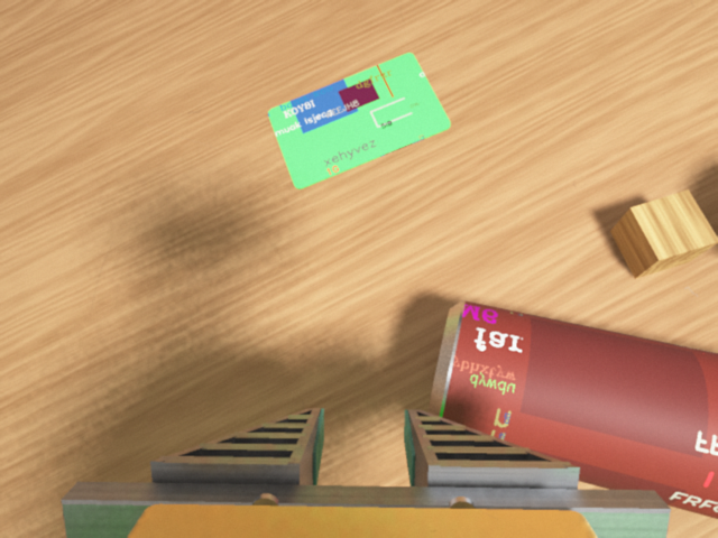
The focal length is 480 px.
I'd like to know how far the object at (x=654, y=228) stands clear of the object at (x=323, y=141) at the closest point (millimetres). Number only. 91
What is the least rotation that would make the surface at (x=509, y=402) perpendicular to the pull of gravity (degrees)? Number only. 19
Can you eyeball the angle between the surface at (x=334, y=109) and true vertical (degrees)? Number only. 90
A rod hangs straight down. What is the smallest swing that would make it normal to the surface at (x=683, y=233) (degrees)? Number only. 0
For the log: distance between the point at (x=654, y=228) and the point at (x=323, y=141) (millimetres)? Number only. 157
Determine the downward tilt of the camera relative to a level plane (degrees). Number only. 69
